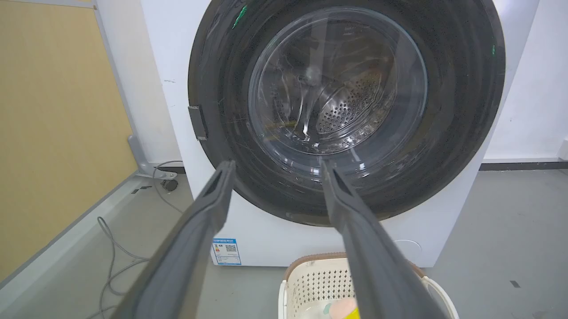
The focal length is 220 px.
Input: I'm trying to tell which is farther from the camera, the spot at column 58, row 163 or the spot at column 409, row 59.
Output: the spot at column 58, row 163
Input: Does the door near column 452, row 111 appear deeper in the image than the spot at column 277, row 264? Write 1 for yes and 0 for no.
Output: 0
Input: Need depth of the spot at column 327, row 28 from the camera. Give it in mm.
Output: roughly 339mm
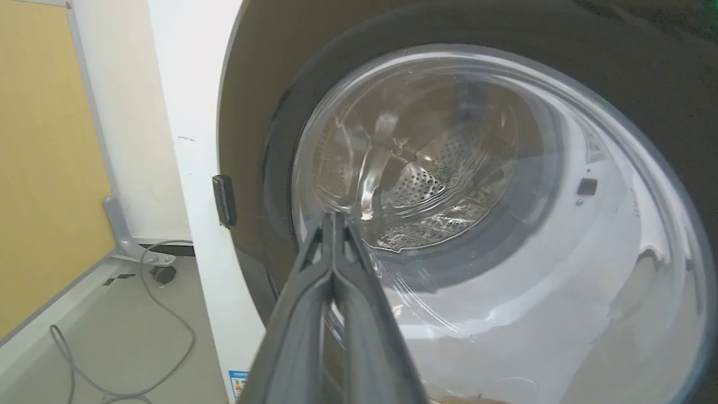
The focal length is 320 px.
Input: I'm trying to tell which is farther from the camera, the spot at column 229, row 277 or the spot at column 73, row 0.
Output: the spot at column 73, row 0
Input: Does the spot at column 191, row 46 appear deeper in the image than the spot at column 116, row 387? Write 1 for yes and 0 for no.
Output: 0
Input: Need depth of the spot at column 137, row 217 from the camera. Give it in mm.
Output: roughly 965mm
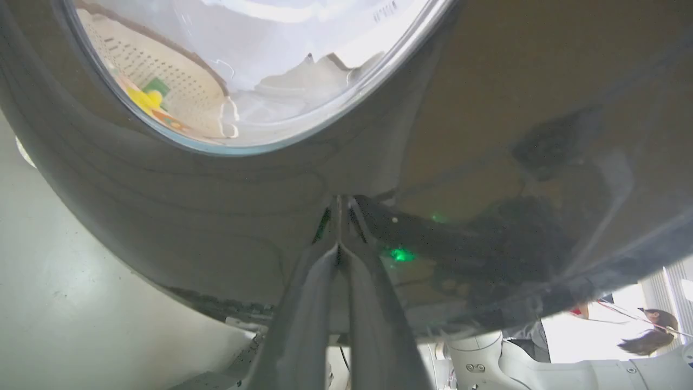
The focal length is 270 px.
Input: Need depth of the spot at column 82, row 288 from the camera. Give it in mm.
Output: roughly 390mm
